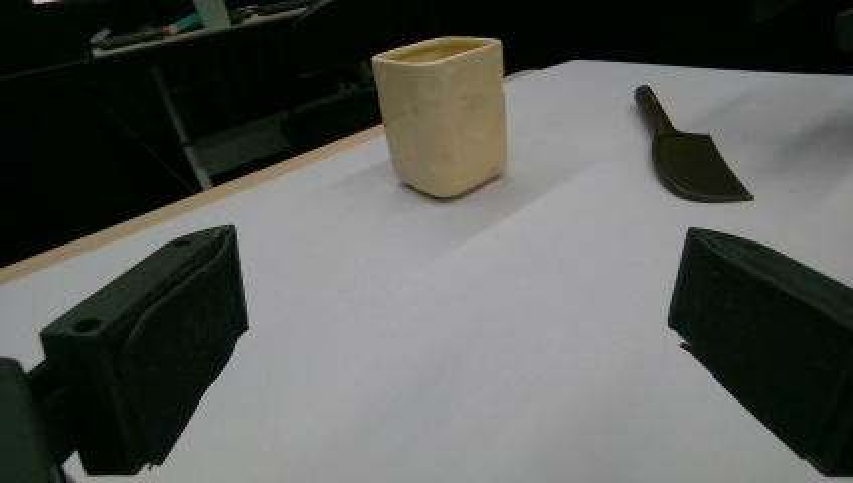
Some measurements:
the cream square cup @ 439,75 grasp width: 9.8 cm.
